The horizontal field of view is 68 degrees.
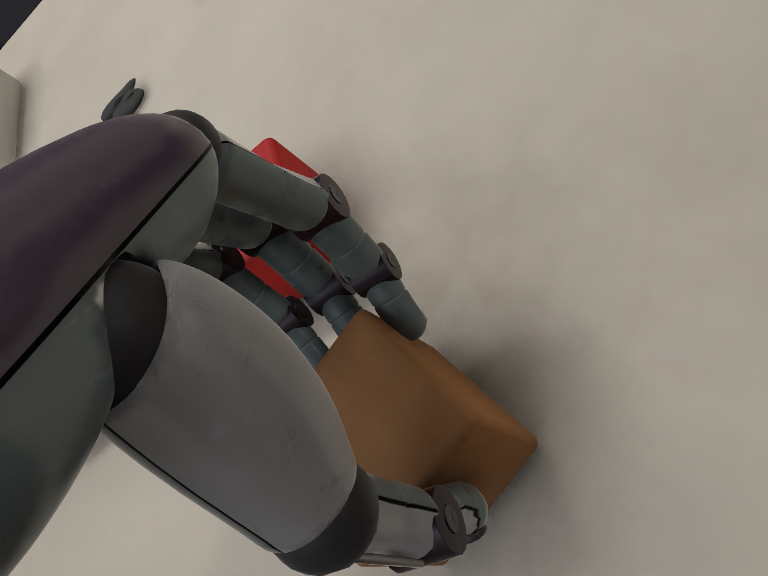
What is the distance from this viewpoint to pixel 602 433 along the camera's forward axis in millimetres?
184

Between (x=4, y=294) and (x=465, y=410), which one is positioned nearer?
(x=4, y=294)

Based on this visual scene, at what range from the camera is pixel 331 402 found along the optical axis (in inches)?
4.02

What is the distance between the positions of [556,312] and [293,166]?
0.462 feet

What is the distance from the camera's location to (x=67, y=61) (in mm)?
627

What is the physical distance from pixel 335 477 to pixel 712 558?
121mm

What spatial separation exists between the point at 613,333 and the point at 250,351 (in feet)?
0.47

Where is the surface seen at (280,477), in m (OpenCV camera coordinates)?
(-0.016, 0.030, 0.091)

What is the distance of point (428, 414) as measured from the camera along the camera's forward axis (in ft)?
0.53

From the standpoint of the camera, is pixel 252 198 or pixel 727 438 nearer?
pixel 252 198

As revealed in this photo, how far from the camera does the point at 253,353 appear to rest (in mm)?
86

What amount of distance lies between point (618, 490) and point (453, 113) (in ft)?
0.58

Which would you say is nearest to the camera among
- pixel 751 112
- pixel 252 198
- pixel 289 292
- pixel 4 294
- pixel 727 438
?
pixel 4 294

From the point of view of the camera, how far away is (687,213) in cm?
19.4

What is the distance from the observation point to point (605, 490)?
6.99 inches

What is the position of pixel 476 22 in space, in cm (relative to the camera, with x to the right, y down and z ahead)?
(4.6, -13.2, 28.6)

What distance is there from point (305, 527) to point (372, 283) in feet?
0.34

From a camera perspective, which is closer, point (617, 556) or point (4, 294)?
point (4, 294)

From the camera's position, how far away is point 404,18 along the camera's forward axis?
31.9 cm

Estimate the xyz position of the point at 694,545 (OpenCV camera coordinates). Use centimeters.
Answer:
(8.6, 7.2, 16.0)

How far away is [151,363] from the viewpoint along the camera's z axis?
7.8 centimetres

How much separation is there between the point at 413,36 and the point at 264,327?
263mm

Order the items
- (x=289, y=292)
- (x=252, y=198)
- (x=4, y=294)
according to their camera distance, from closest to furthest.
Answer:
(x=4, y=294) < (x=252, y=198) < (x=289, y=292)
